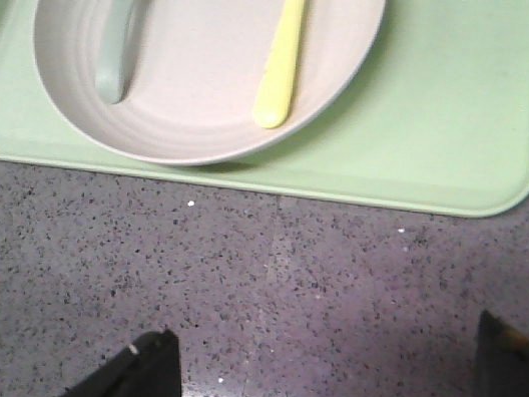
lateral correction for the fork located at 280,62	left
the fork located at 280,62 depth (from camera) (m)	0.308
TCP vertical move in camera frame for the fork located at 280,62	up
